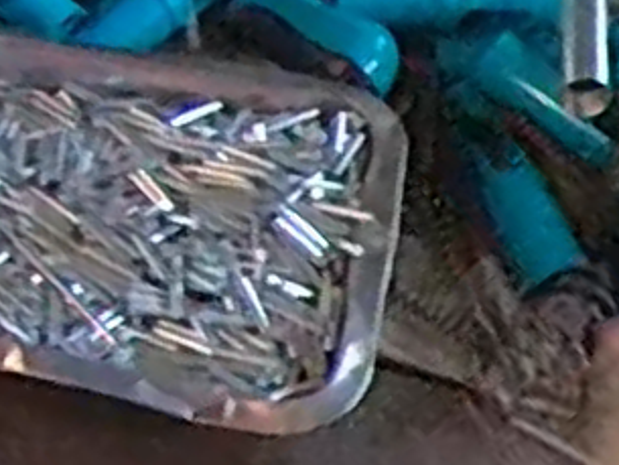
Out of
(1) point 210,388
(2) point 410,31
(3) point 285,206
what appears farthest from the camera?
(2) point 410,31

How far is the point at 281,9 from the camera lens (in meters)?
0.67

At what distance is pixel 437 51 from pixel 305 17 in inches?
2.67

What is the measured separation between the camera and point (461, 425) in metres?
0.53

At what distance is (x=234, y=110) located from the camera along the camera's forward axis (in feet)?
1.96

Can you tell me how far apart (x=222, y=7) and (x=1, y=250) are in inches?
8.04

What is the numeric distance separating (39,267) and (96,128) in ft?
0.25

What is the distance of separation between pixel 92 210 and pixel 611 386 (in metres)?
0.25

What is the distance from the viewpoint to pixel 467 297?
0.56m

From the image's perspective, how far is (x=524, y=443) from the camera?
0.53m

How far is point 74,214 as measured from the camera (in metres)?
0.56

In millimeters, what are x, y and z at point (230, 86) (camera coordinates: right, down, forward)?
(-37, -68, 609)

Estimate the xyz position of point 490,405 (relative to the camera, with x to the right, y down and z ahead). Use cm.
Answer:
(7.3, 7.0, 53.4)

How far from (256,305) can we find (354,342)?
1.88 inches

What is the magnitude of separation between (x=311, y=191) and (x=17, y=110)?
0.471 ft

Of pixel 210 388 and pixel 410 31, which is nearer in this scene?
pixel 210 388

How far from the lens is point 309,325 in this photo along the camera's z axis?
0.53 metres

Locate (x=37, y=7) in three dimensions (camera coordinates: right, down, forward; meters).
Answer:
(-0.131, -0.109, 0.631)

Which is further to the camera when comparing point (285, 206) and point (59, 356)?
point (285, 206)

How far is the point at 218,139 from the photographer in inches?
22.98

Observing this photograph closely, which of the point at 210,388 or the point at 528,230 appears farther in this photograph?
the point at 528,230

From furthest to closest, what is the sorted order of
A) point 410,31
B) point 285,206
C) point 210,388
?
point 410,31 > point 285,206 > point 210,388

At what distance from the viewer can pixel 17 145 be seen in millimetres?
581
